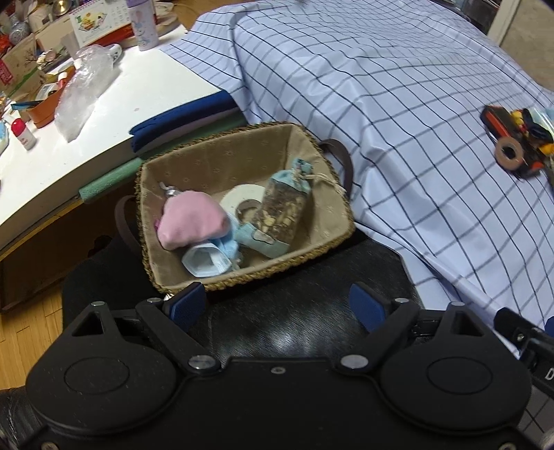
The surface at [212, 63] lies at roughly 17.6 inches from the camera.
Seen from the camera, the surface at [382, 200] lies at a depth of 10.5 inches.
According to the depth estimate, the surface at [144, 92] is 16.6 inches from the camera.
